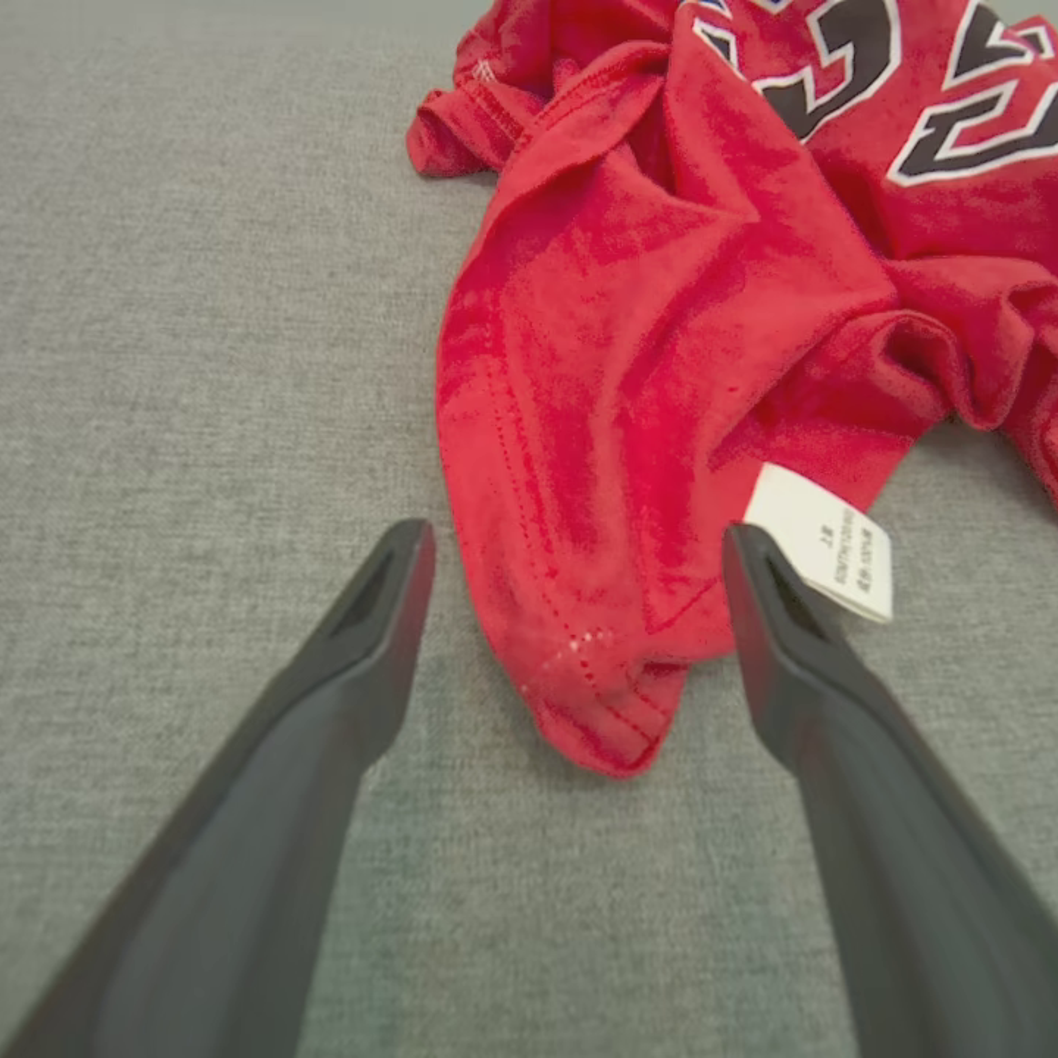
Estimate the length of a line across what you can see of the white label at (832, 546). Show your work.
True size ≈ 3.2 cm
Edge pixels: (752, 496), (893, 584)
Apparent size = √((893 − 752)² + (584 − 496)²) = 166 px
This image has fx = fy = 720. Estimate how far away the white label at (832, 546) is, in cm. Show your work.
Distance from the camera = focal length × true size ÷ apparent size = 720 × 3.2 ÷ 166 = 13.9 cm
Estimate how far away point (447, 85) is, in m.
0.265
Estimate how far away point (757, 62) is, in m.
0.206
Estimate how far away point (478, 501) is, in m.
0.130
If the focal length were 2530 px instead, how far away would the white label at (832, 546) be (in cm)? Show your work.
Distance from the camera = focal length × true size ÷ apparent size = 2530 × 3.2 ÷ 166 = 48.8 cm
